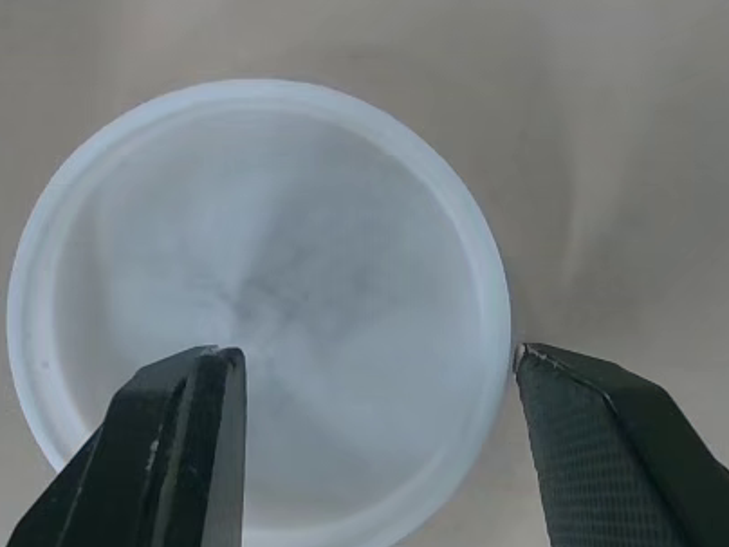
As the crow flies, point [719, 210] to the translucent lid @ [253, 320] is 2.7 in.
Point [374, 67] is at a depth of 3.9 in.
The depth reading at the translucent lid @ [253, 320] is 4.2 in.
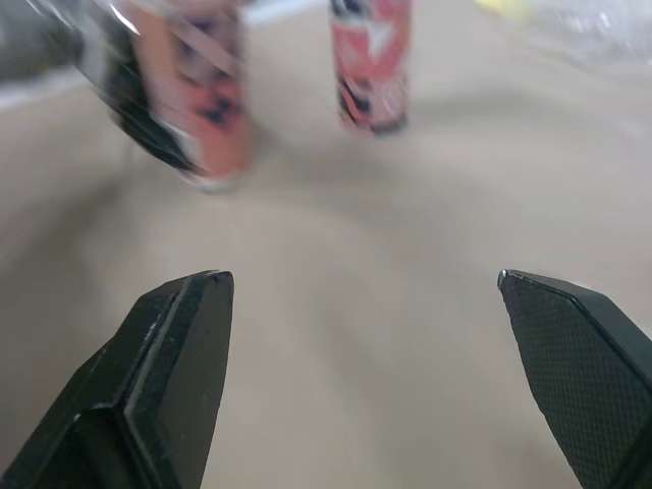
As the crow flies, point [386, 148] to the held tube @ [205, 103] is 6.1 in.
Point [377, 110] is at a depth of 13.7 in.
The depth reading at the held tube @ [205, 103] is 10.5 in.
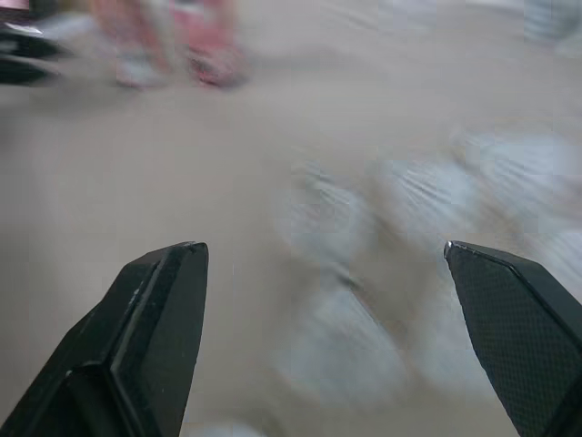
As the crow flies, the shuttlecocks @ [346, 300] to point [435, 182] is 4.8 in.
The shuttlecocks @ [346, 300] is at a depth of 8.8 in.
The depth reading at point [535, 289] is 2.7 in.
